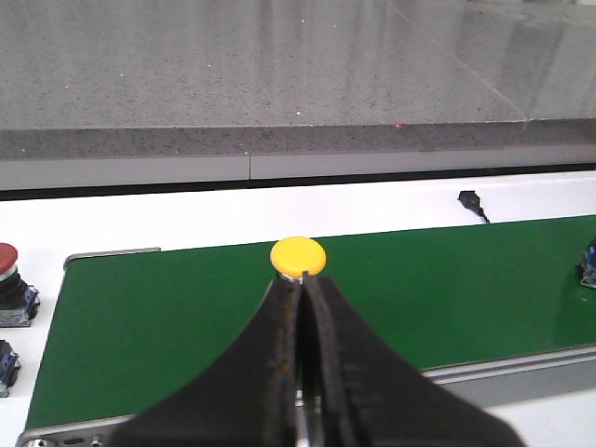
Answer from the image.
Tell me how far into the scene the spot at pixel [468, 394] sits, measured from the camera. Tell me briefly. About 36.0 cm.
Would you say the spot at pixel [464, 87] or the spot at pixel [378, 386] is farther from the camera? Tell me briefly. the spot at pixel [464, 87]
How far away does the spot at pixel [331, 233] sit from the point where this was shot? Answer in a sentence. The spot at pixel [331, 233] sits about 54.6 cm away.
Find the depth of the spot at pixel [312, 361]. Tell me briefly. Maybe 10.2 cm.
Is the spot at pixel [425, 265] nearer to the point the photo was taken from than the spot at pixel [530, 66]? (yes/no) Yes
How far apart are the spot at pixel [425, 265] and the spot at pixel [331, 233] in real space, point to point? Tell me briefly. 15.3 cm
